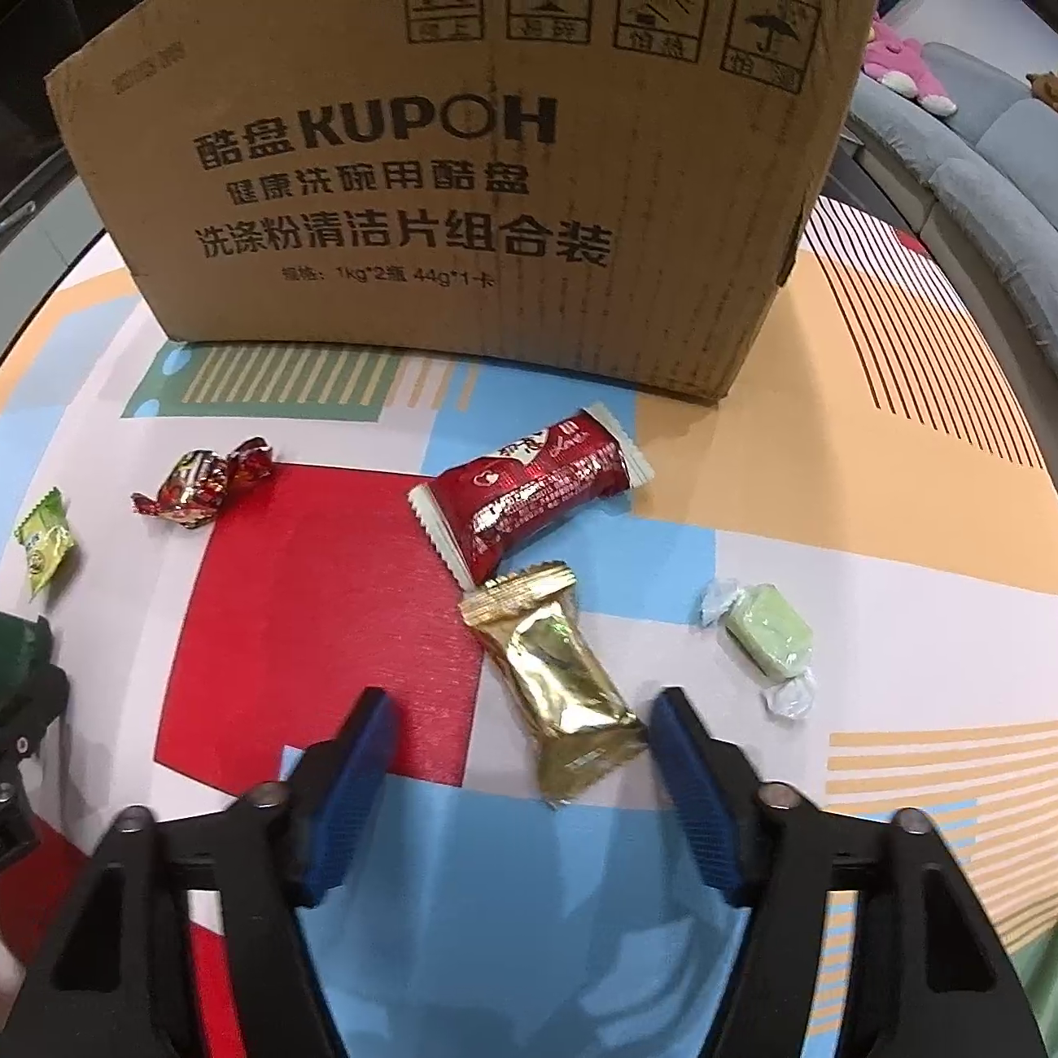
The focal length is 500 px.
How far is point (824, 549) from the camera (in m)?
0.140
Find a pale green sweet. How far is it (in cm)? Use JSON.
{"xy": [761, 618], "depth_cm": 12.2}
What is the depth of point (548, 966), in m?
0.097
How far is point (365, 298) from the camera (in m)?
0.140
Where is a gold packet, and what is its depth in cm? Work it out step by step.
Position in the image: (576, 714)
Endpoints: (509, 574), (600, 778)
Size in the image = sqrt((600 - 509)**2 + (778 - 574)**2) = 223 px
Physical size ~ 5.5 cm
Distance = focal length * physical size / size in the image = 500 * 5.5 / 223 = 12.3 cm
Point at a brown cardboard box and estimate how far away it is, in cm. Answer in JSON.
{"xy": [585, 185], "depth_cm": 9.2}
